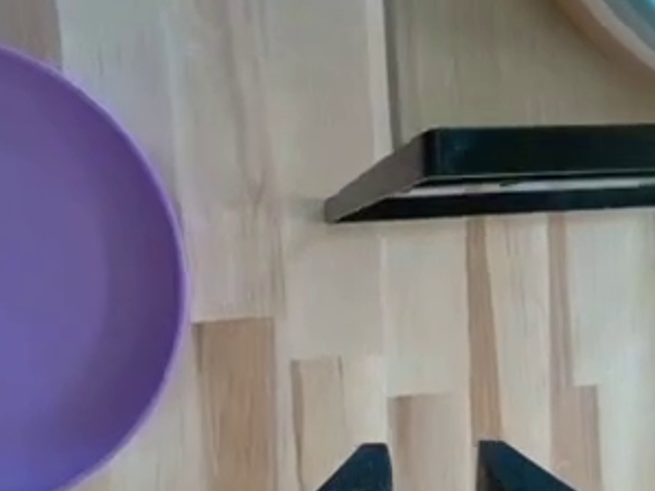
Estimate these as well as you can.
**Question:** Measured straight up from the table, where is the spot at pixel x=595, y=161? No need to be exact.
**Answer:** 180 mm

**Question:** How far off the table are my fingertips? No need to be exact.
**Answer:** 238 mm

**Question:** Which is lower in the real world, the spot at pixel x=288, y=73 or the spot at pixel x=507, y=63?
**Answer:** The spot at pixel x=288, y=73

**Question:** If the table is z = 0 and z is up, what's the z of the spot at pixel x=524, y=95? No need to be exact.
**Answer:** 148 mm

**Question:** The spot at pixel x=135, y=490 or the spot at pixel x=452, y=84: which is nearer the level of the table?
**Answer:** The spot at pixel x=135, y=490

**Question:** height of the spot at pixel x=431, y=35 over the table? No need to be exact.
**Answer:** 147 mm

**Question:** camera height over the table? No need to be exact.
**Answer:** 339 mm

